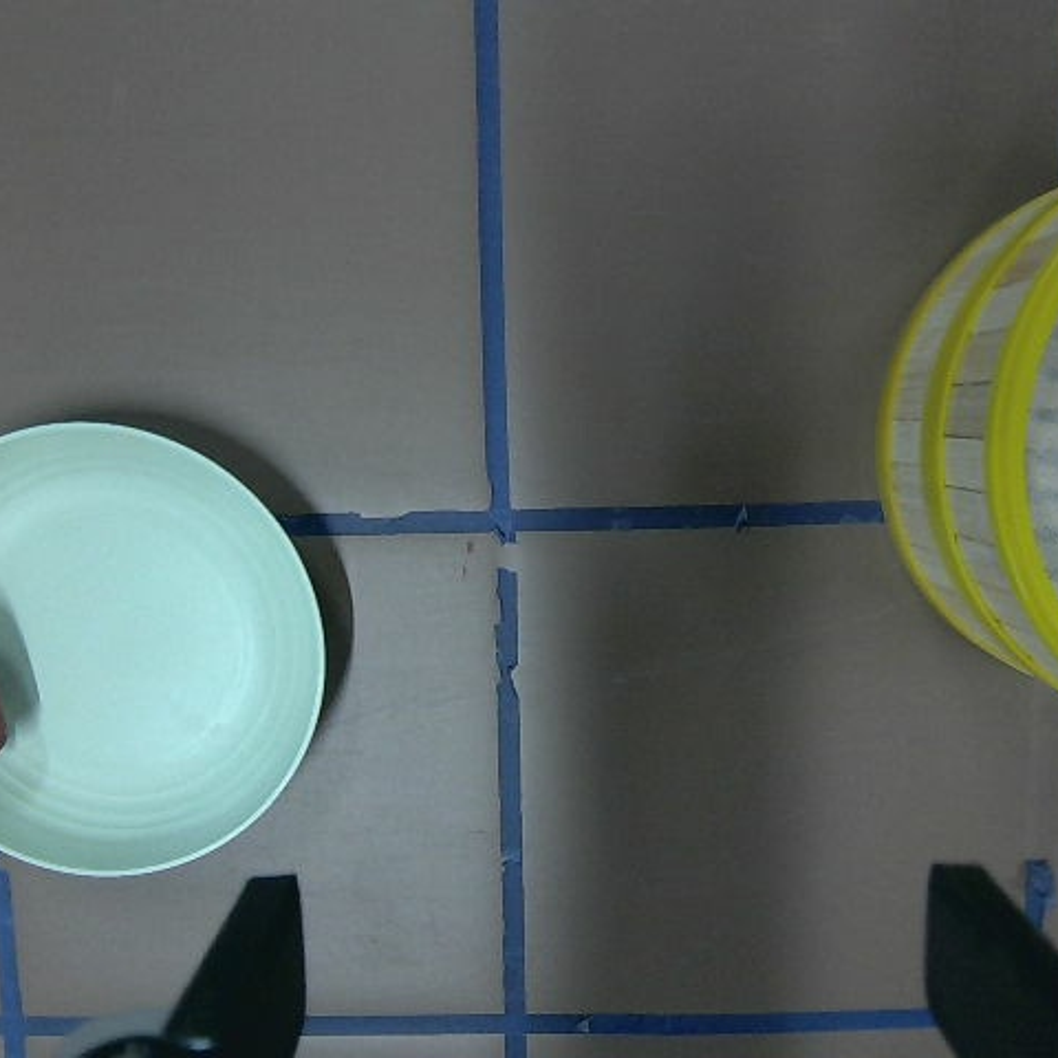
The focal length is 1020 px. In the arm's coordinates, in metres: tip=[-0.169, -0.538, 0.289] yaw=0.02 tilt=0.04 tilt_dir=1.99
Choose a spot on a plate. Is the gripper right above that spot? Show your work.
Plate: at (137, 600)
Where the gripper would land: (572, 609)
Gap right in the picture ≈ -0.196 m
Gap up in the picture ≈ 0.009 m
Picture right, in the arm's axes = (cos(yaw), sin(yaw)) = (cos(0.02), sin(0.02)) = (1.000, 0.020)
Picture up, in the arm's axes = (-sin(yaw), cos(yaw)) = (-0.020, 1.000)
Move = gap right · picture right + gap up · picture up = -0.196 · (1.000, 0.020) + 0.009 · (-0.020, 1.000) = (-0.196, 0.005) m
Goal = tip + move = (-0.169, -0.538) + (-0.196, 0.005) = (-0.365, -0.533) m
Distance to move = √((-0.196)² + 0.005²) = 0.196 m
Lined up (within 0.02 m)? 0.196 ≥ 0.02, so no
